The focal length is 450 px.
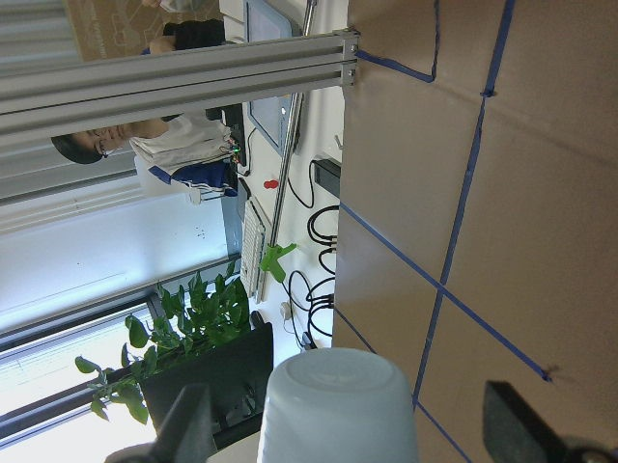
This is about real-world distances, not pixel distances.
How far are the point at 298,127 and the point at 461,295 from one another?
533 mm

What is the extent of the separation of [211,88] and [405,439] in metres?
0.441

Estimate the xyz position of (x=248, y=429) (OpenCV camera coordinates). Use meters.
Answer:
(-0.161, 0.513, 1.160)

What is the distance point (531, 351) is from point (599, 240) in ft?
0.513

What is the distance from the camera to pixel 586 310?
0.406m

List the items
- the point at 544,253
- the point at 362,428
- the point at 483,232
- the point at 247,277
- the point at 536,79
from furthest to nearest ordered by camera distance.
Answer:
1. the point at 247,277
2. the point at 483,232
3. the point at 544,253
4. the point at 536,79
5. the point at 362,428

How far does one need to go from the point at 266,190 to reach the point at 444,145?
0.768 metres

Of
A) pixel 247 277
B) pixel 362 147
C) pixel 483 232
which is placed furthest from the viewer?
pixel 247 277

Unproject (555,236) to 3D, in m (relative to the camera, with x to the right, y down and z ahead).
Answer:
(0.225, 0.005, 0.413)

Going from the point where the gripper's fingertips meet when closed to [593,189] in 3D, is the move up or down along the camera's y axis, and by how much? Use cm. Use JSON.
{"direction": "up", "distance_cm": 9.2}

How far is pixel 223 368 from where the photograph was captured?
41.67 inches

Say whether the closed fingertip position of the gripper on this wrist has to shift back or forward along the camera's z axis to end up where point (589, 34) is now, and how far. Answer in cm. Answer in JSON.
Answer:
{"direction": "forward", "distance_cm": 17.7}

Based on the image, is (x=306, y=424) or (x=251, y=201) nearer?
(x=306, y=424)

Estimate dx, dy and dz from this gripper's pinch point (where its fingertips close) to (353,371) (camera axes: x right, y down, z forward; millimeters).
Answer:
(4, -4, 10)

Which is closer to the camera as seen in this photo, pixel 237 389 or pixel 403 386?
pixel 403 386

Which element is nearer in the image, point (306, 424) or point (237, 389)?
point (306, 424)

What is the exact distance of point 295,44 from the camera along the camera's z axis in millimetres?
532

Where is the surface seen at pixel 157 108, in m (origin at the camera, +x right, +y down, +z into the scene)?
(-0.165, -0.133, 0.484)

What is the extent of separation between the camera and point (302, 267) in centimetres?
115.8

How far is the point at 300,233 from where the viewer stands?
1107 millimetres

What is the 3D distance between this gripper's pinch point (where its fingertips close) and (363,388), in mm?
7

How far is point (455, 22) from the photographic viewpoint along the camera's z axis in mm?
441

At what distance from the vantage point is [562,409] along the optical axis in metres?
0.464

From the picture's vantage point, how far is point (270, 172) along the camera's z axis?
1.149 metres

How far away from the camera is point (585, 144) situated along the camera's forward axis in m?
0.364

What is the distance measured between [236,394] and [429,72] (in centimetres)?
93.6

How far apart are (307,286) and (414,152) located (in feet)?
2.207
